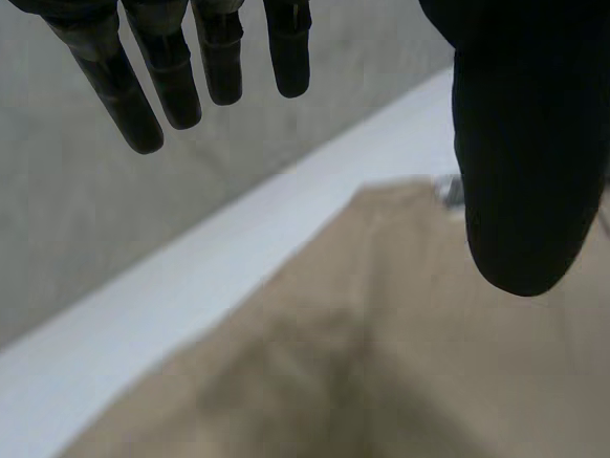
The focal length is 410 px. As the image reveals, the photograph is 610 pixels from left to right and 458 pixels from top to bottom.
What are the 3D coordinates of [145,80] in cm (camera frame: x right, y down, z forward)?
(-25.8, -24.0, 65.5)

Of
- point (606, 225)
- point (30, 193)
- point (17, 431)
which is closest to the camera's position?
point (606, 225)

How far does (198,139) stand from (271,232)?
243mm

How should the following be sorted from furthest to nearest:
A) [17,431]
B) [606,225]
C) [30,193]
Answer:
[30,193]
[17,431]
[606,225]

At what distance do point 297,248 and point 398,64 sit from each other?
22.22 inches

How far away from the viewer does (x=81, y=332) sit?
0.57 m

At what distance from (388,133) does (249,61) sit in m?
0.28

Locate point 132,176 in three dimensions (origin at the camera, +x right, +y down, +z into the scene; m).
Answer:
(-0.286, -0.087, 0.675)

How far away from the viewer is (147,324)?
20.47 inches

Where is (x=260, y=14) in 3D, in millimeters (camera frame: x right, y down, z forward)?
(-79, -383, 727)

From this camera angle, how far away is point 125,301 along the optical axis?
1.950ft

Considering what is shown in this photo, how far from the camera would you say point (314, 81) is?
80.2 centimetres

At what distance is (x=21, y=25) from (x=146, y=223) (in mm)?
334

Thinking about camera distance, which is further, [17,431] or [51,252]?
[51,252]

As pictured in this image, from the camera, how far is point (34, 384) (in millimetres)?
504

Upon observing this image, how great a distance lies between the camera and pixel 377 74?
0.87 m

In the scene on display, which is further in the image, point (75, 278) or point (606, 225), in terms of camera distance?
point (75, 278)

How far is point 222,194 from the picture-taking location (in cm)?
75.4

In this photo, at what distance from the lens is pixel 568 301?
26.0 cm

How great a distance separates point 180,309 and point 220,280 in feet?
0.20

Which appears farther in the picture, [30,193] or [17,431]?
[30,193]

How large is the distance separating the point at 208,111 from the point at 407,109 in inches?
14.85

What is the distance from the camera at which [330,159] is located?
0.75 metres
